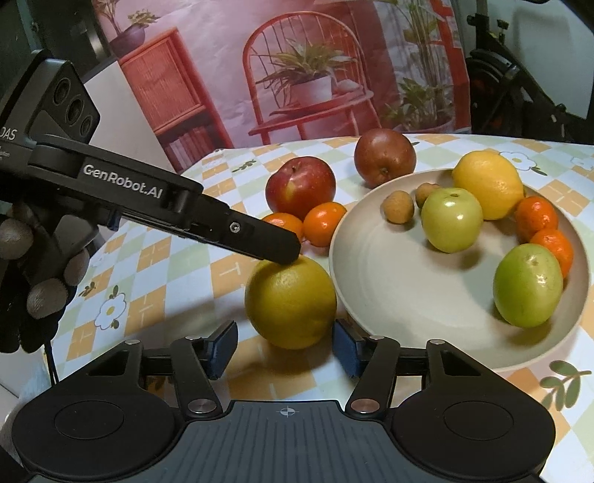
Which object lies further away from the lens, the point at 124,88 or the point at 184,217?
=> The point at 124,88
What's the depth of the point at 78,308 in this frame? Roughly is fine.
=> 32 cm
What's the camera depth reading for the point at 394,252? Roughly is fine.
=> 20 cm
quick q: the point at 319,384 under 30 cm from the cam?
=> Yes
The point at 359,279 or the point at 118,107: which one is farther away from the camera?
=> The point at 118,107
